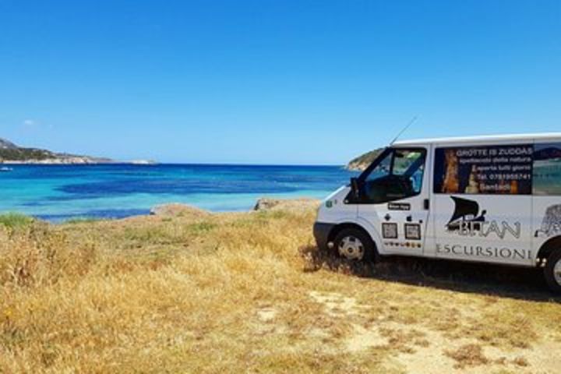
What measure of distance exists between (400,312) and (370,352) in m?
1.43

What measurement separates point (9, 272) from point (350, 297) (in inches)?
185

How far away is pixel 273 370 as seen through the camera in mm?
4422

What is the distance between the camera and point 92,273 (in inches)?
286

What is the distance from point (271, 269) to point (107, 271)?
2546mm

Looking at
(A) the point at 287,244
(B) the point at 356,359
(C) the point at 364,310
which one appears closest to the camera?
(B) the point at 356,359

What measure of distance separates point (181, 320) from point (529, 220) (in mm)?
4930

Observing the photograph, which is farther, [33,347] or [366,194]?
[366,194]

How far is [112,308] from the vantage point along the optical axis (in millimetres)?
5785

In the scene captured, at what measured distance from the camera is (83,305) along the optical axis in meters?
5.79

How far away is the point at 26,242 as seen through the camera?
7289mm

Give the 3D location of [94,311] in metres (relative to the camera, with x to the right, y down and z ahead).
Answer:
(-2.13, 1.43, 5.65)

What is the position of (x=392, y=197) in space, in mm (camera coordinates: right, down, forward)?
(1878, 177, 8266)

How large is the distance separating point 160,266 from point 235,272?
1.38 metres

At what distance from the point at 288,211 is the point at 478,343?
13.1 m

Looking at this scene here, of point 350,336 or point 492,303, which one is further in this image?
point 492,303

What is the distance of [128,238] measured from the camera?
1243 centimetres

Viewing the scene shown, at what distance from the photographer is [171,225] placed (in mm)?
14883

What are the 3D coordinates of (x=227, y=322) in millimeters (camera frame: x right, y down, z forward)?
(-620, 1580, 5719)

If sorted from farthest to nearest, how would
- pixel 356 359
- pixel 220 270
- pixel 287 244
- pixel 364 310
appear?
pixel 287 244
pixel 220 270
pixel 364 310
pixel 356 359

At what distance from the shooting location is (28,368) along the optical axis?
166 inches

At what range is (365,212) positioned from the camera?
8.49m

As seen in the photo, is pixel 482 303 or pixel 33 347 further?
pixel 482 303
